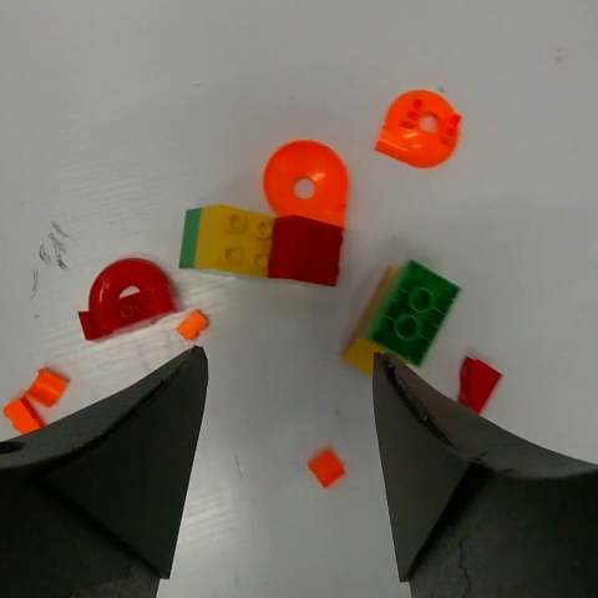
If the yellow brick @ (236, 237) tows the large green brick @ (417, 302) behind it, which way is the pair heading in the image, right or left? Left.
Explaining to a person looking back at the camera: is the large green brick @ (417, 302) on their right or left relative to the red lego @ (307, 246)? Left.
